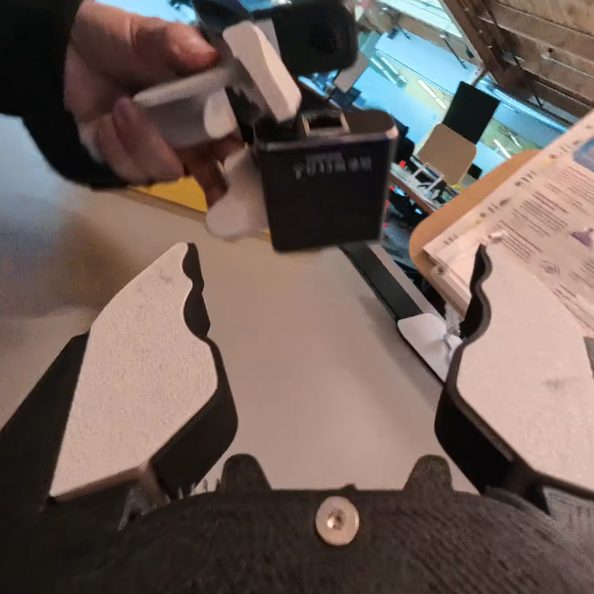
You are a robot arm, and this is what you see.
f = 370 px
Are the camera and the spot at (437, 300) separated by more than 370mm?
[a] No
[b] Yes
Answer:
[b]
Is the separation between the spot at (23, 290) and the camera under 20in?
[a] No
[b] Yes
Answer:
[b]
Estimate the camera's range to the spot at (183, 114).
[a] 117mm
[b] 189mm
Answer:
[b]
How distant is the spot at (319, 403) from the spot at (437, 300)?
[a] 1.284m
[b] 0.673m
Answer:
[b]
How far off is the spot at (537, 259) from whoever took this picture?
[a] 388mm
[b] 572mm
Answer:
[a]
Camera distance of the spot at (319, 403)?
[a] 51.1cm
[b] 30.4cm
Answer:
[b]
